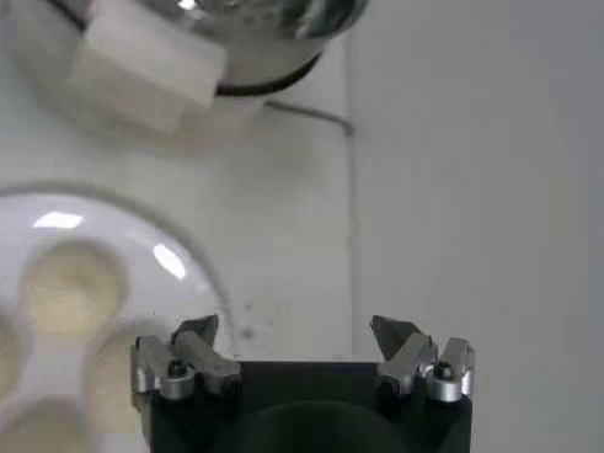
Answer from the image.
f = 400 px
Question: How far is the baozi near column 63, row 289 to the plate near column 175, row 241, in centimeters? A rough figure will do. Leave out the unit.
Answer: 11

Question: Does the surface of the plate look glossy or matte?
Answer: Glossy, with bright reflections

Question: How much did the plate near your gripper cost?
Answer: Can't tell from the photo

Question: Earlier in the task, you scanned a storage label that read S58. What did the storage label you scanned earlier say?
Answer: The storage label you scanned said S58.

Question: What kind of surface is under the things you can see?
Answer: A flat, white surface

